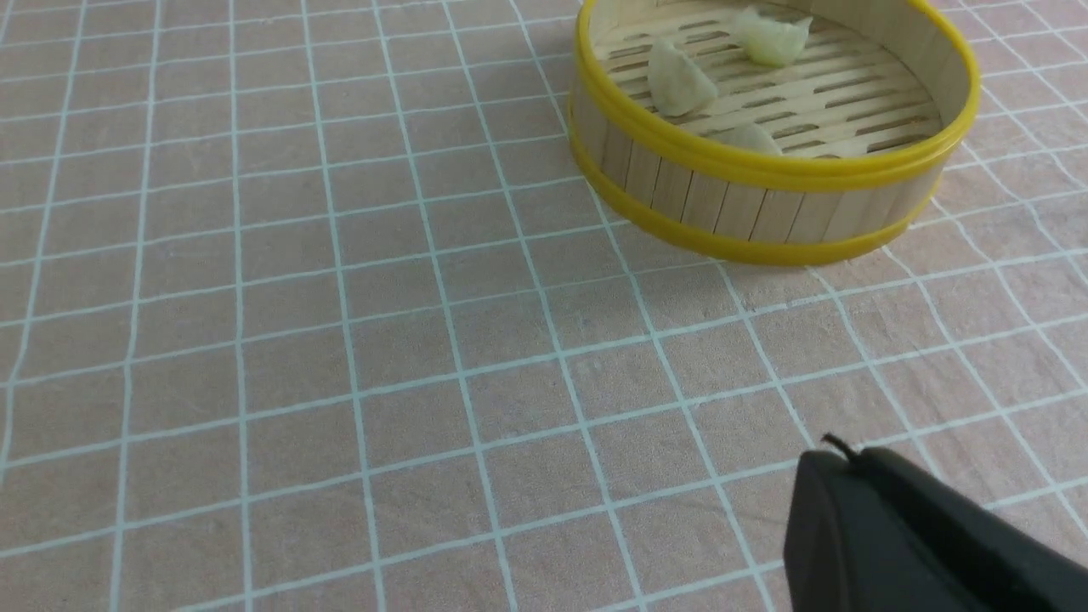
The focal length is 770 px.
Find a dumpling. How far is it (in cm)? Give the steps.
Position in the image: (682, 86)
Endpoints: (652, 100), (694, 61)
Span in pixels = √((694 - 652)² + (100 - 61)²) = 57 px
Actual span ≈ 3.0 cm
Depth = focal length × actual span / span in pixels = 770 × 3.0 / 57 = 40.5 cm
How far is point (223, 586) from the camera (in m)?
0.29
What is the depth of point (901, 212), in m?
0.40
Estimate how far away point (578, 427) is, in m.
0.34
